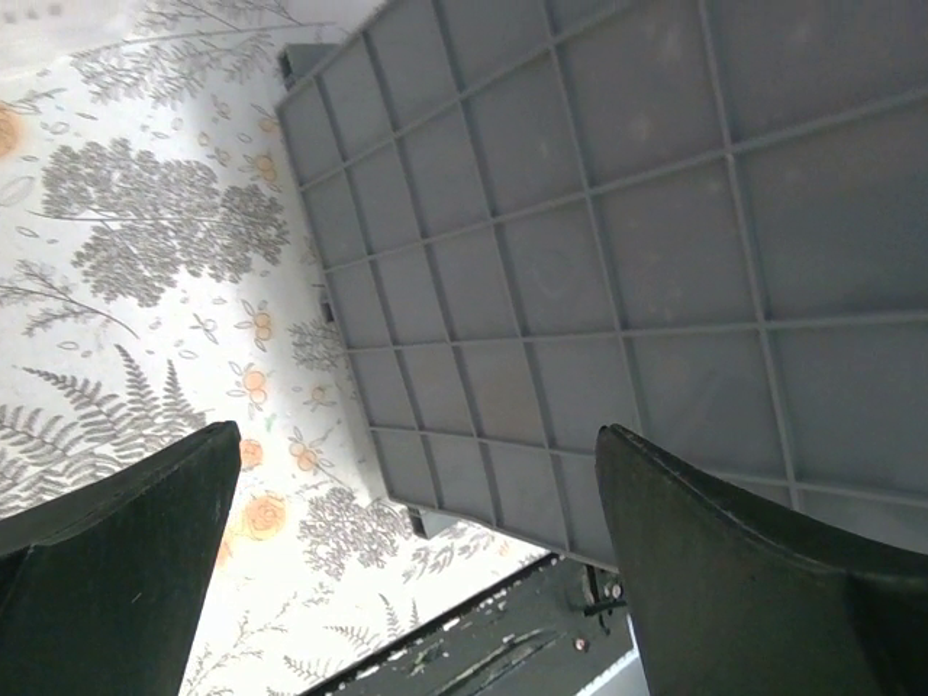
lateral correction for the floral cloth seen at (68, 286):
left
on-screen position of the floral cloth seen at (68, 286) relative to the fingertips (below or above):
above
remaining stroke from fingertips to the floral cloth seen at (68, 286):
15.0 cm
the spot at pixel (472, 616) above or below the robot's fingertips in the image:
below
